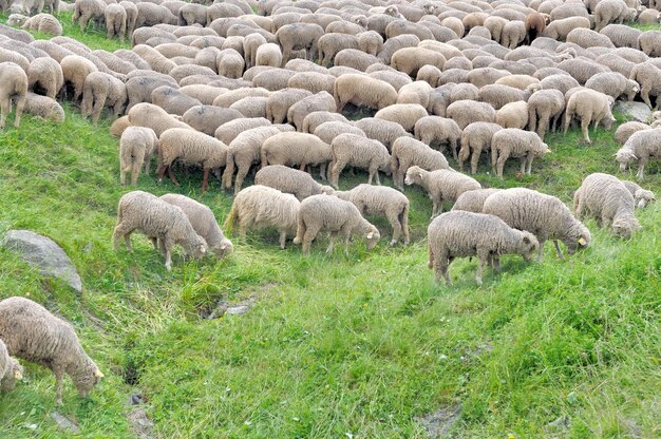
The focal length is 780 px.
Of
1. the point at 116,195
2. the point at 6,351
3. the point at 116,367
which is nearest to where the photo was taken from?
the point at 6,351

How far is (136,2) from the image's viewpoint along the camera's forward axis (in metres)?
23.0

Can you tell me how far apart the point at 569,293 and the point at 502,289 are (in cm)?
100

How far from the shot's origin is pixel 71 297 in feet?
29.8

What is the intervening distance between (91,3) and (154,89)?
23.5 feet

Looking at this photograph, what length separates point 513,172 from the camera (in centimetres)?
1473

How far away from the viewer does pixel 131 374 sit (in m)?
8.48

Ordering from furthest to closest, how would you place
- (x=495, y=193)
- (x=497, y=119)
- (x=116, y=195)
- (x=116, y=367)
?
(x=497, y=119) → (x=116, y=195) → (x=495, y=193) → (x=116, y=367)

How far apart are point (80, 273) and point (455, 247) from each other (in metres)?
4.62

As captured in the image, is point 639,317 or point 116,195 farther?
point 116,195

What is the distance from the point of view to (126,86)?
15711 millimetres

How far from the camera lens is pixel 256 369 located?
835 centimetres

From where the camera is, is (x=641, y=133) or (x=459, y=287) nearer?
(x=459, y=287)

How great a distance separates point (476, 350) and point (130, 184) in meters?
7.25

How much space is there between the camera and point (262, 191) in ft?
39.1

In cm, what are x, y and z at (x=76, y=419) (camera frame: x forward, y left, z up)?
(720, 236, -186)

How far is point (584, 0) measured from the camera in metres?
25.3

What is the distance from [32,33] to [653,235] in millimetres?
15568

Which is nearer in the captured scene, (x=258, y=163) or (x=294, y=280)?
(x=294, y=280)

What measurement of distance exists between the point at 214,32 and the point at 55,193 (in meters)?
10.8

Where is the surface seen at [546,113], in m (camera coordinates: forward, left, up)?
(15.36, -4.27, 2.10)

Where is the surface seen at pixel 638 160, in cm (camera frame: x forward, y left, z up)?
(1401, -555, 106)

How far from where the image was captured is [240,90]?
1619 centimetres
